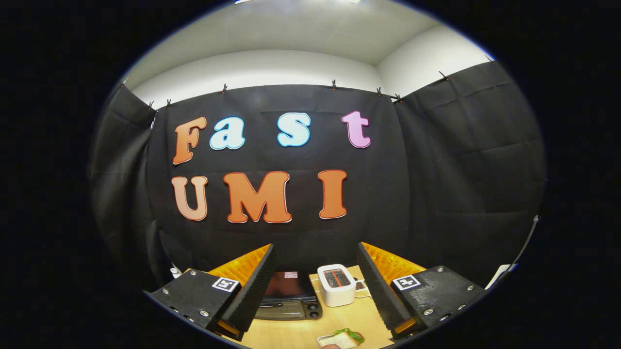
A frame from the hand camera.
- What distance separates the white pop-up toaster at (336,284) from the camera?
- approximately 44.7 cm
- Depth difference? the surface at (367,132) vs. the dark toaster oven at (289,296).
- approximately 59.3 cm
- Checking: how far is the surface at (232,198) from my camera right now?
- approximately 74.5 cm
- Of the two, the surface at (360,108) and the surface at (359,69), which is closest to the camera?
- the surface at (360,108)
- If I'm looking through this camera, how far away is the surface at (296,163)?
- approximately 82.7 cm
